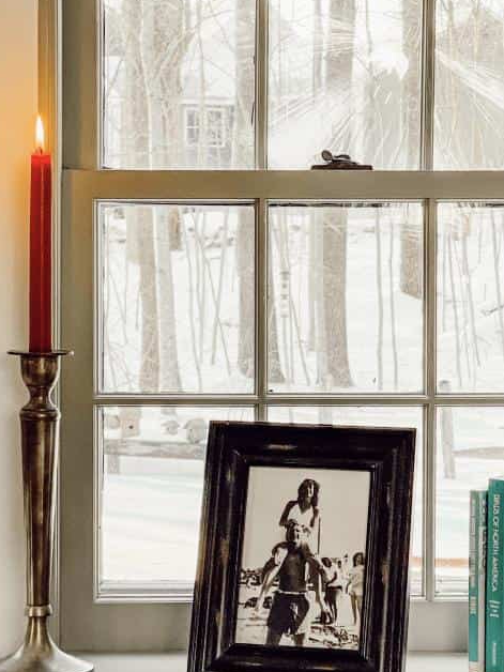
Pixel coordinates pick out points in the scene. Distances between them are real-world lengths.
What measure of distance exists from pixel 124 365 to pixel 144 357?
0.11 ft

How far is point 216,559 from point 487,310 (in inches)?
21.8

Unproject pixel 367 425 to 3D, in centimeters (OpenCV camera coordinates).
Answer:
(17, 13, 182)

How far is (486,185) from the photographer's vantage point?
5.91ft

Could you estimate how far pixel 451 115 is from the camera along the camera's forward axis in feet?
5.97

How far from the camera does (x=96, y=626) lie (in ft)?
5.88

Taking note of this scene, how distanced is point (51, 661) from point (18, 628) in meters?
0.13

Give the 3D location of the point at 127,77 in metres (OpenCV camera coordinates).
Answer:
(-0.18, -0.38, 1.80)

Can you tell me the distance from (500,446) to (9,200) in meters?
0.81

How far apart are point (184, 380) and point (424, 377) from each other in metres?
0.36

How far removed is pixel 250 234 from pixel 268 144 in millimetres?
137

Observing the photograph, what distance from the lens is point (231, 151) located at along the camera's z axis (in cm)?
181

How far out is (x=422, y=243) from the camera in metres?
1.82

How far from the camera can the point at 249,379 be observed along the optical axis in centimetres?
182

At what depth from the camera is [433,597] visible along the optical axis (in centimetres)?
181

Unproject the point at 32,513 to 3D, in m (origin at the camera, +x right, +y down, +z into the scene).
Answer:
(-0.29, 0.23, 1.61)

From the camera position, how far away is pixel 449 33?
1.82m

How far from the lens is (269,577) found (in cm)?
166
